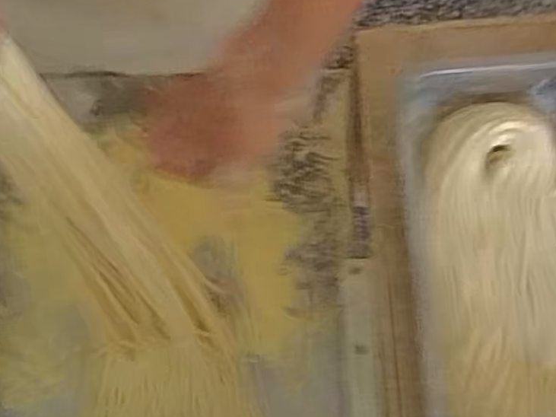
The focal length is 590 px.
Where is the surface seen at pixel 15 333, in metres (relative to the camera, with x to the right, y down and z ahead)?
(-0.265, 0.126, 0.580)

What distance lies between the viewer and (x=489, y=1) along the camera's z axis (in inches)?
53.83

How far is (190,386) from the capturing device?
0.594 m

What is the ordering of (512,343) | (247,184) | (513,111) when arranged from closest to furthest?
1. (512,343)
2. (513,111)
3. (247,184)

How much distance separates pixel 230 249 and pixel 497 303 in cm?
27.3

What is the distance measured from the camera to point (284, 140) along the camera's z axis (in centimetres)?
64.0

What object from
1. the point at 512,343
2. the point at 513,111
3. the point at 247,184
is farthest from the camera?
the point at 247,184

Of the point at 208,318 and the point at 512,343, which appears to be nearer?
the point at 512,343

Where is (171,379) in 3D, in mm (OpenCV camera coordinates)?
(-111, 178, 593)

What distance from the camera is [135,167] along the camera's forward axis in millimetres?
617

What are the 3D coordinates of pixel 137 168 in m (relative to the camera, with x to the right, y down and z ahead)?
(-0.147, -0.040, 0.618)

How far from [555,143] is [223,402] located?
1.375 feet

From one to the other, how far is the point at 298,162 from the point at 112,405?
0.321 metres

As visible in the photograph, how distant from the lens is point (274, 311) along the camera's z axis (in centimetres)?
61.9

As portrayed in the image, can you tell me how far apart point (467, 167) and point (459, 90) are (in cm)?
7.6

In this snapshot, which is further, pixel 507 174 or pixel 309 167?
pixel 309 167

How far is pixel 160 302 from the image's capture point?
0.607 metres

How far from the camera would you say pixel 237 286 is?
0.622m

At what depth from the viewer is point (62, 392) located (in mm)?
581

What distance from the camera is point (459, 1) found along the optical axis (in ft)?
4.496

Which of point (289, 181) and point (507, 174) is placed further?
point (289, 181)

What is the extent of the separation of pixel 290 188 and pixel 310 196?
23 mm

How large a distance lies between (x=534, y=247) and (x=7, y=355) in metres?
0.524
